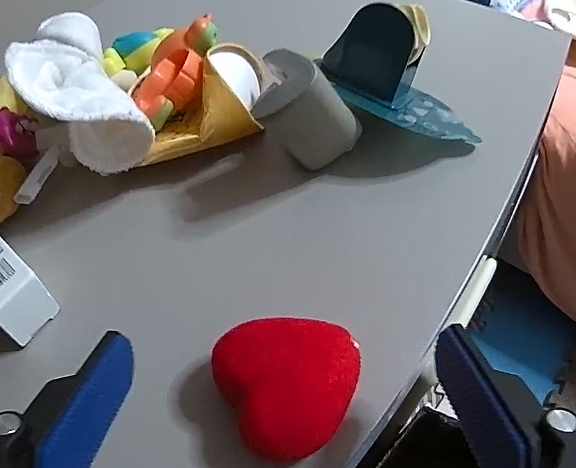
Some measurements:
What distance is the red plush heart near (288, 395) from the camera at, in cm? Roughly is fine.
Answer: approximately 12 cm
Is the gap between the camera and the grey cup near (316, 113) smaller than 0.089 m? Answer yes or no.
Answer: no
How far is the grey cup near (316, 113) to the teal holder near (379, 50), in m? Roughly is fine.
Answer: approximately 0.06 m
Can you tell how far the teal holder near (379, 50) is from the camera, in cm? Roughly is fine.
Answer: approximately 19 cm
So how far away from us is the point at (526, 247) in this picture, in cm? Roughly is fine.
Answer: approximately 78 cm
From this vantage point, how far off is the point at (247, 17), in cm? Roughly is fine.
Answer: approximately 34 cm
